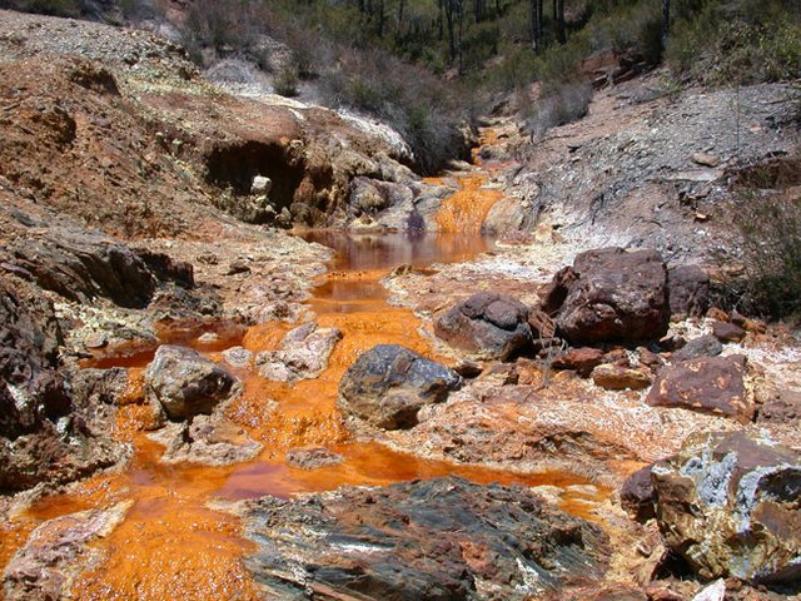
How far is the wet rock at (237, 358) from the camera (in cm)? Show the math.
Edge pixels: (221, 356), (252, 356)
Real span ≈ 28.1 cm
Apparent span = 252 - 221 = 31 px
Focal length ≈ 740 px
Depth = focal length · real span / apparent span = 740 · 28.1 / 31 = 670.8 cm
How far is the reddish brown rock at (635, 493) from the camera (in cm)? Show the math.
Edge pixels: (640, 468), (643, 522)
Real span ≈ 31.8 cm
Apparent span = √((643 - 640)² + (522 - 468)²) = 54 px
Depth = focal length · real span / apparent span = 740 · 31.8 / 54 = 435.8 cm
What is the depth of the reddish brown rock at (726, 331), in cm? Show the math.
Edge pixels: (711, 327), (745, 334)
Real span ≈ 31.0 cm
Apparent span = √((745 - 711)² + (334 - 327)²) = 35 px
Depth = focal length · real span / apparent span = 740 · 31.0 / 35 = 655.4 cm
